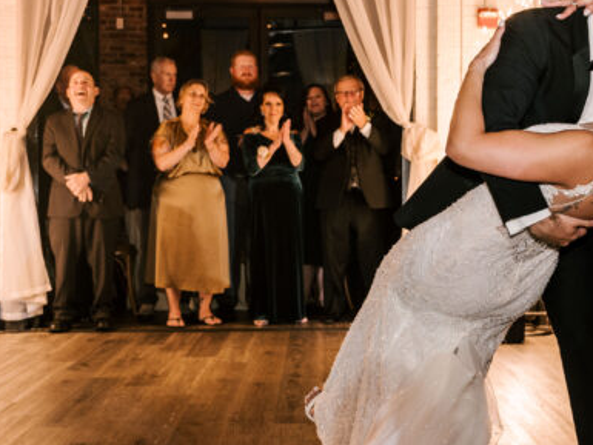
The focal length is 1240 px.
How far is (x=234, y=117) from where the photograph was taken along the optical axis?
7769mm

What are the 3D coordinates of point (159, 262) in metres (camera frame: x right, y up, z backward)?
(-0.80, -0.24, -7.38)

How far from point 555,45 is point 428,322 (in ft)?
2.25

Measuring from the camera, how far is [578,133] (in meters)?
2.42

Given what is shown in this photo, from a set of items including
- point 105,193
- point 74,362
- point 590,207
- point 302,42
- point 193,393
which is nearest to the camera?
point 590,207

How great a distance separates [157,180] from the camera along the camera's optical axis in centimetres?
748

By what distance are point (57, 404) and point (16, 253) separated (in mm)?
2607

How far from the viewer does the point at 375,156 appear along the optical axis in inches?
293

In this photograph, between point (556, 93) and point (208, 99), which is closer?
point (556, 93)

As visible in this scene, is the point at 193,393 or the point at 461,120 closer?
the point at 461,120

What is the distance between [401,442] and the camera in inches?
111

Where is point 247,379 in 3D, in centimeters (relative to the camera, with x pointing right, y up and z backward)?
(-21, -69, -547)

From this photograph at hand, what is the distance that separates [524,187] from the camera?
2564mm

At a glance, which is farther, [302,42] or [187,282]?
[302,42]

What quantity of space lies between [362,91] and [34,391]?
318 cm

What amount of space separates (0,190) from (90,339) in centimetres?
111

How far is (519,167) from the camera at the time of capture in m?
2.43

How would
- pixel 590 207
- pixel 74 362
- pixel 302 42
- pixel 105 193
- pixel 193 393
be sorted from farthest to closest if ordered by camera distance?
1. pixel 302 42
2. pixel 105 193
3. pixel 74 362
4. pixel 193 393
5. pixel 590 207

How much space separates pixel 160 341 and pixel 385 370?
4100mm

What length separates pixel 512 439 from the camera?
13.5 ft

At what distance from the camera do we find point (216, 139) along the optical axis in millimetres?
7349

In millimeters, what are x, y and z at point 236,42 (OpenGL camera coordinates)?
(-589, 1796, -12429)

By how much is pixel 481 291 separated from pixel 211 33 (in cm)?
998
